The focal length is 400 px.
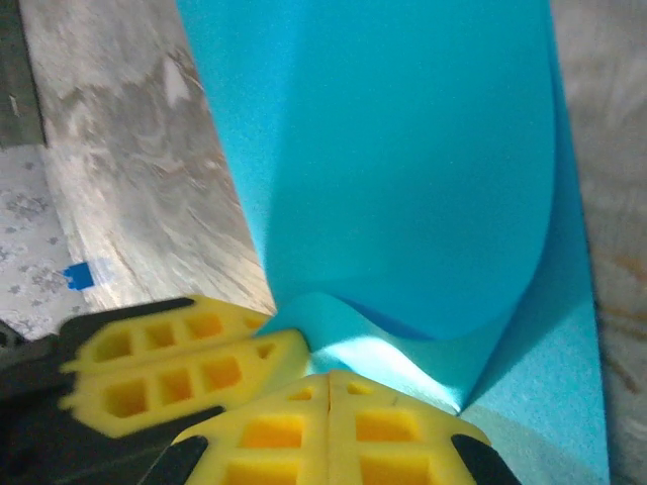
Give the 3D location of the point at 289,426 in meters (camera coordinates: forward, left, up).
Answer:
(0.071, 0.006, -0.033)

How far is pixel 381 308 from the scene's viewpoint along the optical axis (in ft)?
0.32

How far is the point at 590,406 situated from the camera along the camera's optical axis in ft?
0.21

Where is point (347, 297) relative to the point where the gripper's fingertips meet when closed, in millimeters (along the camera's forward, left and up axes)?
(15, -5, 20)

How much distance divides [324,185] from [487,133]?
4.6 cm

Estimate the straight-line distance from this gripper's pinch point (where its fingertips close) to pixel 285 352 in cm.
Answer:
2.7

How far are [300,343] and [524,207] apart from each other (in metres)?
0.08

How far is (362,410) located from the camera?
0.07 metres

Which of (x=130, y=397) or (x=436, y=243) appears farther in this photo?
(x=130, y=397)

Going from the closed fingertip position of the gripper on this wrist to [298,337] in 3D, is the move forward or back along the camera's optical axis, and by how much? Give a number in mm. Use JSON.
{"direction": "forward", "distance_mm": 30}

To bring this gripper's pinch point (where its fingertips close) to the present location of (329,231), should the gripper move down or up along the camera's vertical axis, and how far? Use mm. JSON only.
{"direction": "up", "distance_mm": 38}

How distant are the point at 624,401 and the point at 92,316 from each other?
13.2cm

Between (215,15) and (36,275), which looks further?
(36,275)

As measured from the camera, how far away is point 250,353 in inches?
4.49

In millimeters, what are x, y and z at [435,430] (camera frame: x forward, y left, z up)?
(65, -18, -31)

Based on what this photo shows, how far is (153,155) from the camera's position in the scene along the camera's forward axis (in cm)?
19.5

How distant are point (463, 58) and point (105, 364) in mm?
112

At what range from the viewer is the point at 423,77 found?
0.07 metres

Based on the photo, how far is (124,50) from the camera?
0.608 ft

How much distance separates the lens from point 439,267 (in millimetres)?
82

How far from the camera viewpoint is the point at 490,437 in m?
0.08

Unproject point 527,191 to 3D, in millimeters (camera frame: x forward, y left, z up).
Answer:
(64, -33, 8)

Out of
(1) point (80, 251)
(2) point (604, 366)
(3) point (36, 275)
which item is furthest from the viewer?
(3) point (36, 275)

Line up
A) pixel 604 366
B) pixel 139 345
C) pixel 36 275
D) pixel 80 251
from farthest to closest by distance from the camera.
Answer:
pixel 36 275 > pixel 80 251 > pixel 139 345 > pixel 604 366

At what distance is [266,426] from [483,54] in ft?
0.24

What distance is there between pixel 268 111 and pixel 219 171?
4.2cm

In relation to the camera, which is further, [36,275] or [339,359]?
[36,275]
